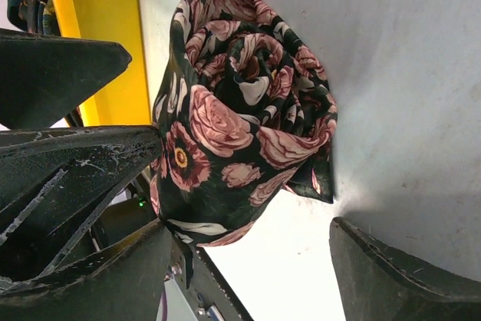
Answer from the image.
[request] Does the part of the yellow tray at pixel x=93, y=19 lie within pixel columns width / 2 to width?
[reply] No
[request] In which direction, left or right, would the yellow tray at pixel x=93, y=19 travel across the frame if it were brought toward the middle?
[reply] Right
